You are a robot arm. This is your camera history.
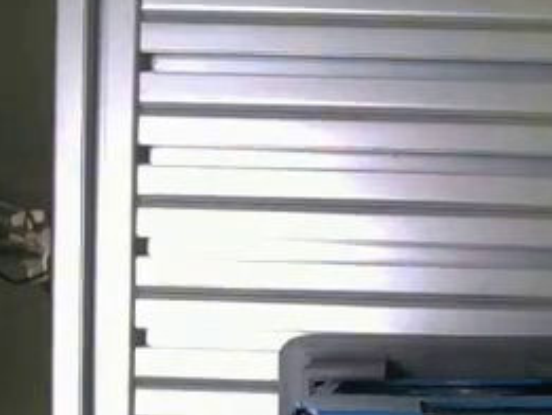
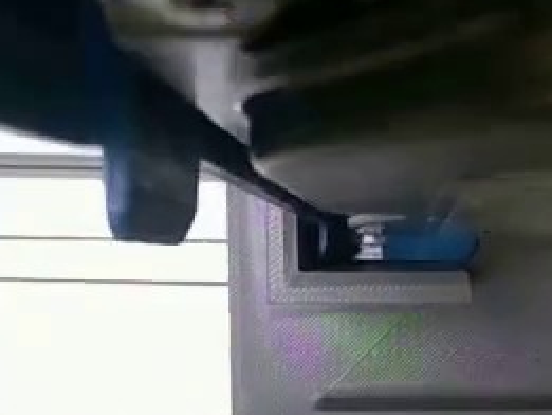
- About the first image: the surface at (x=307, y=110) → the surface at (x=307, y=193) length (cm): 3.6
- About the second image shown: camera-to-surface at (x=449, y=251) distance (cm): 16.1
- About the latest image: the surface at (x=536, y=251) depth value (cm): 16.4
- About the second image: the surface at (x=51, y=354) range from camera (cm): 18.9
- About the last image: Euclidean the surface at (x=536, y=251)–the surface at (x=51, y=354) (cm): 10.7
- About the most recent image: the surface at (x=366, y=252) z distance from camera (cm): 16.2
